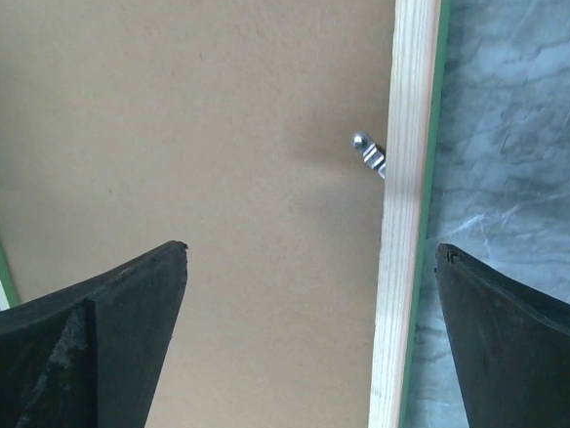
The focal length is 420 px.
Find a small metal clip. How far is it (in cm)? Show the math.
Pixel: (371, 151)
Opposite edges: (353, 137), (385, 166)
Span in the image = sqrt((385 - 353)**2 + (166 - 137)**2) = 43 px
Physical span ~ 1.8 cm
Distance = focal length * physical span / span in the image = 420 * 1.8 / 43 = 17.6 cm
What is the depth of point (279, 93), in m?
0.180
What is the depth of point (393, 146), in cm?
16.4
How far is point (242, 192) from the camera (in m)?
0.208
